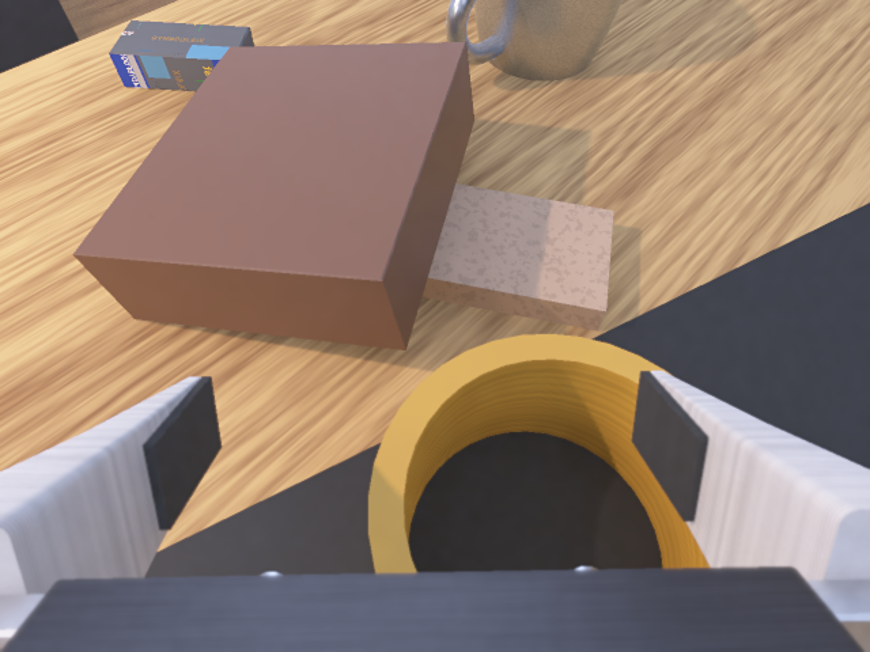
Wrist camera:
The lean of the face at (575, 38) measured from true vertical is 8 deg.
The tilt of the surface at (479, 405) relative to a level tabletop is 90 deg.
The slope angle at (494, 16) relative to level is 83 deg.
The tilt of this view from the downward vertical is 34 deg.
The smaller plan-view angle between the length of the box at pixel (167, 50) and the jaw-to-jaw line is 5 deg.
